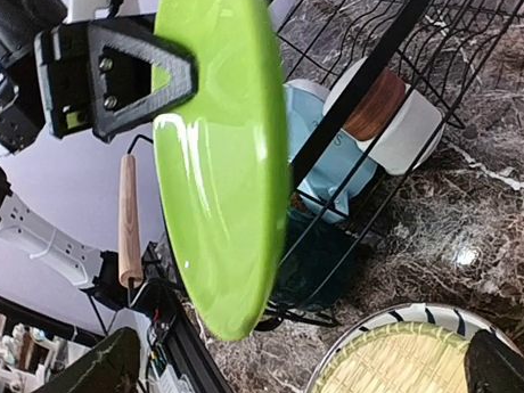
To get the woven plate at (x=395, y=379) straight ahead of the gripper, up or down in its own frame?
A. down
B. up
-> A
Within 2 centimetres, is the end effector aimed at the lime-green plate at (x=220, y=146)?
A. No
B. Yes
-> A
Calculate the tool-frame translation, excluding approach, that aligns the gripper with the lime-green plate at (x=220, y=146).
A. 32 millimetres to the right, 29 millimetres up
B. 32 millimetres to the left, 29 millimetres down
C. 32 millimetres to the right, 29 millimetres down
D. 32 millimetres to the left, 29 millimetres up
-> D
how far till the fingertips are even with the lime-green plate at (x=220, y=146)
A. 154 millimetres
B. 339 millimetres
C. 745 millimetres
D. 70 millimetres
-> D
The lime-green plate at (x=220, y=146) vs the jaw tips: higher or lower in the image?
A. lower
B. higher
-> B
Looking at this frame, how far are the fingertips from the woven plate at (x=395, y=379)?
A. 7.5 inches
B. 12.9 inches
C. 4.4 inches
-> A
